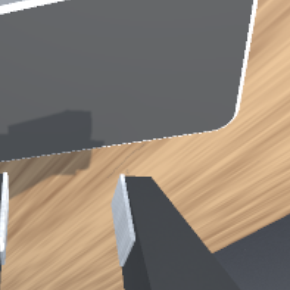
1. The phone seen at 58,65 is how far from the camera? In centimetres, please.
~13.3 cm.
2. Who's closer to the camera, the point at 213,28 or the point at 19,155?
The point at 213,28.
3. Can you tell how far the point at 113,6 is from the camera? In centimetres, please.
~12.1 cm.
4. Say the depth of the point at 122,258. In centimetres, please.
~11.4 cm.
